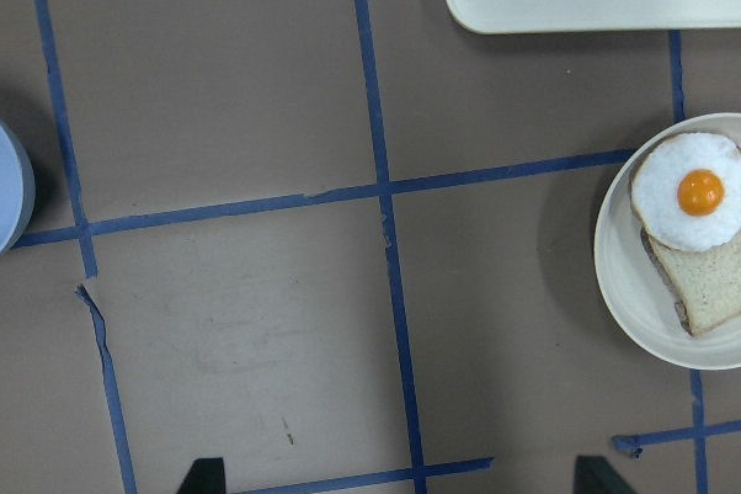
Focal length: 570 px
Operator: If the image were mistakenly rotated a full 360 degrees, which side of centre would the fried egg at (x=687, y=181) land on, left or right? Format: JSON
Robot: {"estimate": "right"}
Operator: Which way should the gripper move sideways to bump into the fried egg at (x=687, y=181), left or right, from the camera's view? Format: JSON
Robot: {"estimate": "right"}
